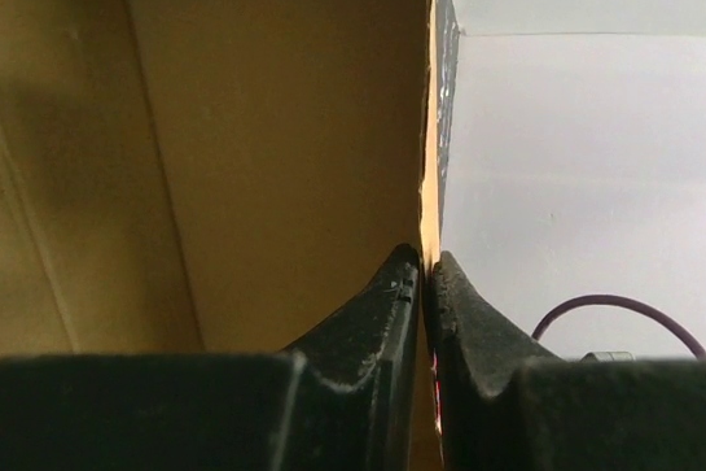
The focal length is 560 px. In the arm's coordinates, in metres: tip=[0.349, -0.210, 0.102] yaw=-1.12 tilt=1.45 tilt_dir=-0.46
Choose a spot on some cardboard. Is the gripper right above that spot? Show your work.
Cardboard: at (167, 108)
Where the gripper would land: (129, 242)
Offset right in the picture: about 0.013 m
Offset up in the picture: about 0.037 m
Picture right, in the arm's axes = (cos(yaw), sin(yaw)) = (cos(-1.12), sin(-1.12)) = (0.436, -0.900)
Picture up, in the arm's axes = (-sin(yaw), cos(yaw)) = (0.900, 0.436)
Move = offset right * picture right + offset up * picture up = 0.013 * (0.436, -0.900) + 0.037 * (0.900, 0.436) = (0.039, 0.004) m
Target = tip + move = (0.349, -0.210) + (0.039, 0.004) = (0.388, -0.206) m
Distance to move = sqrt(0.039^2 + 0.004^2) = 0.039 m
Lined up (within 0.02 m)? 0.039 >= 0.02, so no
